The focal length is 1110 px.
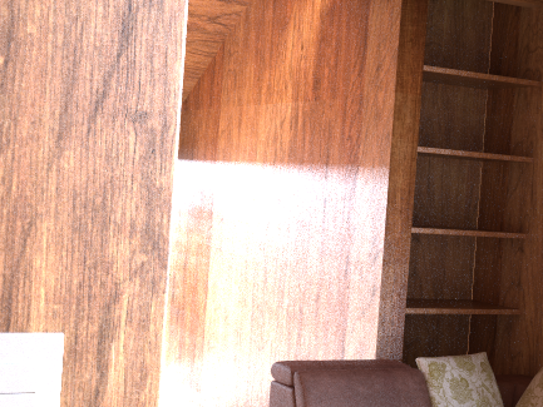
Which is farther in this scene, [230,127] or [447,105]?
[230,127]

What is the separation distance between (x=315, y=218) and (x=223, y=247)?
1.13m

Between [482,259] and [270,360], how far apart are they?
4.16 ft

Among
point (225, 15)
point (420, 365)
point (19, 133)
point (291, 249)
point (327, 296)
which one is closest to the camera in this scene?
point (19, 133)

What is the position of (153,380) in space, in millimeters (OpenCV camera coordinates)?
(-106, 160, 1011)

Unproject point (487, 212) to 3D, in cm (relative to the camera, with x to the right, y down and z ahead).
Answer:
(113, 5, 577)

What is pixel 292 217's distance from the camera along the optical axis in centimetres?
590

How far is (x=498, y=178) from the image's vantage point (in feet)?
18.7

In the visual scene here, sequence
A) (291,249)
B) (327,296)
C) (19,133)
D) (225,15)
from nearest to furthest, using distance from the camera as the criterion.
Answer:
(19,133) < (327,296) < (291,249) < (225,15)

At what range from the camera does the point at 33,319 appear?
959 millimetres

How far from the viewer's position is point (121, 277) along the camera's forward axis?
0.99 metres

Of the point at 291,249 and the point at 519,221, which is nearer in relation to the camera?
the point at 519,221

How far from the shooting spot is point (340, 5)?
5574 millimetres

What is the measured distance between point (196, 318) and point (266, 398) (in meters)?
1.08

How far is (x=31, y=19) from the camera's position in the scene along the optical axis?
0.95 m

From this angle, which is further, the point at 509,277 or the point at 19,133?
the point at 509,277

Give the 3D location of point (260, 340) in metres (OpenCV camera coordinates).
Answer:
(-0.06, 0.76, 6.16)

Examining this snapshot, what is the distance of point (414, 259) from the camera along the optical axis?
5.67 meters

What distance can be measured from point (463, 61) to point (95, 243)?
496 cm

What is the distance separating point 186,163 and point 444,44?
2.21 metres

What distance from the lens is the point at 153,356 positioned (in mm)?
1009

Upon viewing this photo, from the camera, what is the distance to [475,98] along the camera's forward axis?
228 inches

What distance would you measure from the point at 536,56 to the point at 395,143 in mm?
959
